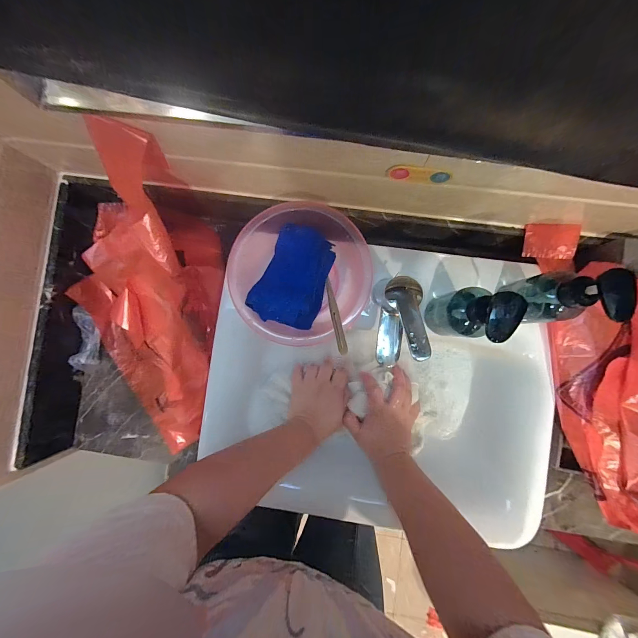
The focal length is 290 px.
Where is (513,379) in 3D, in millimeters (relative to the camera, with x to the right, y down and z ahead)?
(321, 100, 478)

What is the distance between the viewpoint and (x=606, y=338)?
1.325 feet

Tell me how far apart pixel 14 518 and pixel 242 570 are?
19.99 inches

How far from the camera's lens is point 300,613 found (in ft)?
0.72

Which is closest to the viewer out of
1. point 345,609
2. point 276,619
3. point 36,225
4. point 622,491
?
point 276,619

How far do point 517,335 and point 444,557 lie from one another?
1.110 feet

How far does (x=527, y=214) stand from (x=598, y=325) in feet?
0.61

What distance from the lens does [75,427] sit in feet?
1.90

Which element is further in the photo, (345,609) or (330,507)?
(330,507)

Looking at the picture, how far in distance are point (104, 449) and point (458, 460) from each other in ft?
2.21

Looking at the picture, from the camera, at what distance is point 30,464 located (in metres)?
0.51

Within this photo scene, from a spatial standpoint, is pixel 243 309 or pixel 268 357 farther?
pixel 268 357

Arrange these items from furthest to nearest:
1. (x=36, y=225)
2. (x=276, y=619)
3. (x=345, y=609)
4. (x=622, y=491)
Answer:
(x=36, y=225), (x=622, y=491), (x=345, y=609), (x=276, y=619)

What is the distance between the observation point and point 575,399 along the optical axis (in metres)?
0.42

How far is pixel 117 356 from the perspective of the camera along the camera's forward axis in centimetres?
58.9

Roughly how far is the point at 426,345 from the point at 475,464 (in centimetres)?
29.7

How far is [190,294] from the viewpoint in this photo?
48.2 cm

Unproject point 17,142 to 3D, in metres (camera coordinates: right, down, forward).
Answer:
(-0.458, -0.268, 0.438)

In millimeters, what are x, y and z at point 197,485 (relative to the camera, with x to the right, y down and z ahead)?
(-135, 184, 320)

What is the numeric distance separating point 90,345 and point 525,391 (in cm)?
78.7

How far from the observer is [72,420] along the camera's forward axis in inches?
22.49

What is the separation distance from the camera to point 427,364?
0.54m

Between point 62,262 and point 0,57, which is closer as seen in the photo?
point 0,57
